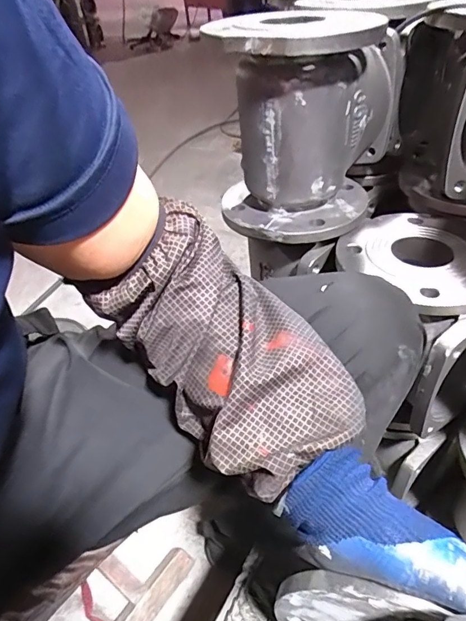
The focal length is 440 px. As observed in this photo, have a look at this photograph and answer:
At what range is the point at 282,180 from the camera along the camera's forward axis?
1.582 ft

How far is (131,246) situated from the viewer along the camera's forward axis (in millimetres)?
259

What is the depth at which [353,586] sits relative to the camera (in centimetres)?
24.1

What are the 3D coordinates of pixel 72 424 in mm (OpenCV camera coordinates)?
(-124, 90, 351)

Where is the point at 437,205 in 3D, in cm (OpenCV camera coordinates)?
(24.4, -12.5, 51.6)

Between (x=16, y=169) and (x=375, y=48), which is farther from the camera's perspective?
(x=375, y=48)

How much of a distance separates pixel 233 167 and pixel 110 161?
1.66 metres

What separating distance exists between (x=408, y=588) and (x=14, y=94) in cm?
29.1

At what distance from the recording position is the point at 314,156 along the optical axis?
0.46 metres

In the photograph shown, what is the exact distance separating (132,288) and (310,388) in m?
0.13

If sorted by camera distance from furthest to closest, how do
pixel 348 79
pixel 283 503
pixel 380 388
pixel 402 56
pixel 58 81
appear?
pixel 402 56 → pixel 348 79 → pixel 380 388 → pixel 283 503 → pixel 58 81

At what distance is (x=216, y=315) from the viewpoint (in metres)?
0.29

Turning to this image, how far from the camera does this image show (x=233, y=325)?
292 millimetres

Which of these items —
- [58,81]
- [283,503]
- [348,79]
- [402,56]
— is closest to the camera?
[58,81]

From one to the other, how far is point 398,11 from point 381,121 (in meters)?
0.11

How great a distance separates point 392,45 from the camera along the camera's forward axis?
474 millimetres

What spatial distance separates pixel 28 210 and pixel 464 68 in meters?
0.42

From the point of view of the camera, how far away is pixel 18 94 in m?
0.19

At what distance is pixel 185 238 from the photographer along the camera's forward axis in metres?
0.29

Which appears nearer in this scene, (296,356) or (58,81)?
(58,81)

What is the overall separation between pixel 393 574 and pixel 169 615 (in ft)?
1.48

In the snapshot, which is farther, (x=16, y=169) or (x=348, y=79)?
(x=348, y=79)

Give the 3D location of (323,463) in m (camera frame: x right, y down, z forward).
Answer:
(0.051, 0.087, 0.244)
